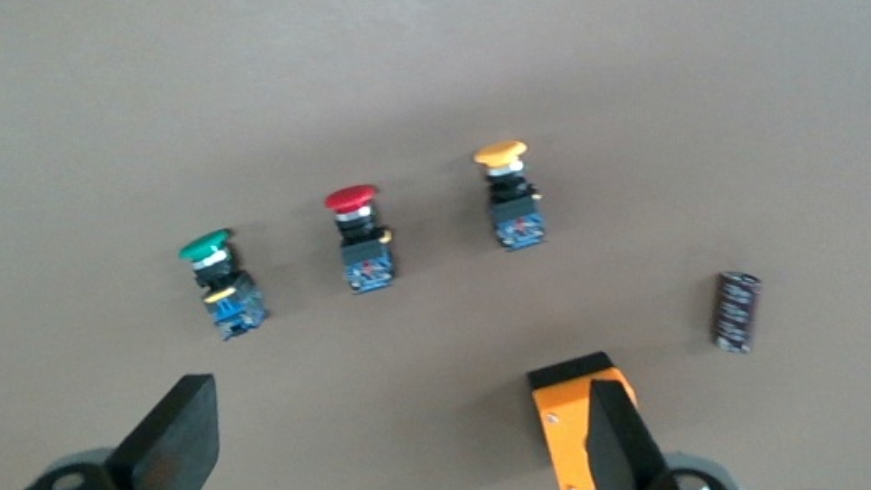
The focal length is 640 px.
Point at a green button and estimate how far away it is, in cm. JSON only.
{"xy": [212, 243], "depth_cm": 47.6}
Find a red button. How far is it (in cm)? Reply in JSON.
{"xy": [351, 199], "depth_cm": 47.8}
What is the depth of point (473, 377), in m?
0.54
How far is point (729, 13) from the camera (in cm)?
49.5
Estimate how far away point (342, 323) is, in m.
0.52
